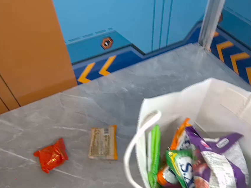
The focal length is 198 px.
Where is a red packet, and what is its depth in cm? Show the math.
Position in the image: (51, 155)
Edges: (47, 146), (59, 166)
Apparent span = sqrt((59 - 47)^2 + (166 - 146)^2) = 23 px
Real span: about 6.4 cm
Depth = focal length * real span / apparent span = 198 * 6.4 / 23 = 55.1 cm
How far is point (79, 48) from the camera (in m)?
0.652
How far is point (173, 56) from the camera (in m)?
0.823
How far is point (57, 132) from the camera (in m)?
0.597
